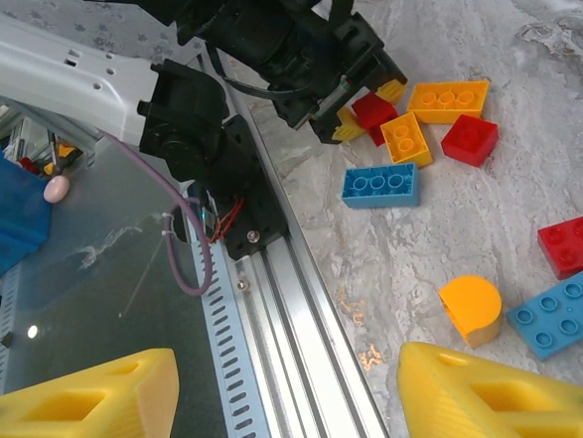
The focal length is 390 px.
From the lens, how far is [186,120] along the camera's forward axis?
32.5 cm

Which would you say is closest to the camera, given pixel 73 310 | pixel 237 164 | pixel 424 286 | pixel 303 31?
pixel 303 31

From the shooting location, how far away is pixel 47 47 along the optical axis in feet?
0.963

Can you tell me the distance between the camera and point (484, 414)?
0.060 meters

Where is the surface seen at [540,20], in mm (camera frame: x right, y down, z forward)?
(228, -182, 356)

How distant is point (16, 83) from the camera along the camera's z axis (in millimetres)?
292

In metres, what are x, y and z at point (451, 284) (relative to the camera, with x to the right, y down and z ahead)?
(0.102, 0.042, 0.249)

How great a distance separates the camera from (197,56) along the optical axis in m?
0.644

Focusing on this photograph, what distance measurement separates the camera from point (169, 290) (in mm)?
440

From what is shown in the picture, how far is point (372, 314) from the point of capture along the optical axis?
0.315 metres

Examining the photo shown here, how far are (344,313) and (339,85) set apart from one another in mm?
186

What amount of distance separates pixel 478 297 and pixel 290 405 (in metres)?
0.173

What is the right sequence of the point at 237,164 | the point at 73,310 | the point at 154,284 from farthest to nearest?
the point at 73,310 → the point at 154,284 → the point at 237,164

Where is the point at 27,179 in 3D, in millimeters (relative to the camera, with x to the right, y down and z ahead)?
(-447, -67, 640)

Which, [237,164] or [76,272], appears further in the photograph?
[76,272]

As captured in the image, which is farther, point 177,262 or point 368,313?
point 177,262

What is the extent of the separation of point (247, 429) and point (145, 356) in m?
0.282

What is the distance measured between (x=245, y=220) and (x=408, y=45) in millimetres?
261

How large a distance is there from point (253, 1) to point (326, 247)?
212 millimetres

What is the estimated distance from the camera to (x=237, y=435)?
1.070ft

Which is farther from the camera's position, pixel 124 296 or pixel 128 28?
pixel 128 28

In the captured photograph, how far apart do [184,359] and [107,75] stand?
0.897ft

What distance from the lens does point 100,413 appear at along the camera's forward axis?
0.203ft
